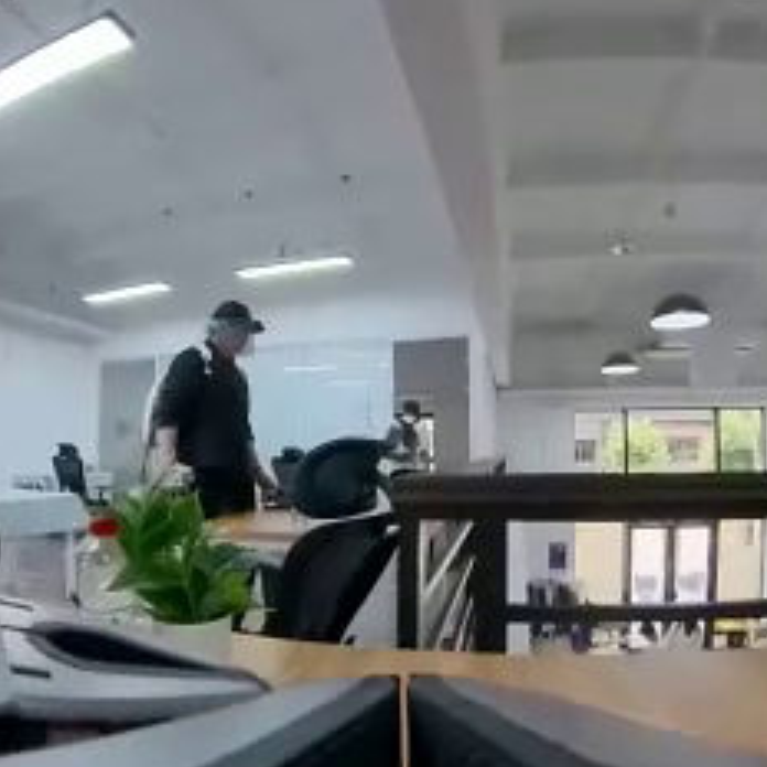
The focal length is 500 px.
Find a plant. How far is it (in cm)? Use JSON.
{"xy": [186, 576], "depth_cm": 57.5}
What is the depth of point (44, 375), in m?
6.040
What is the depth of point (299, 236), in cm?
582.4
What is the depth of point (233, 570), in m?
0.628
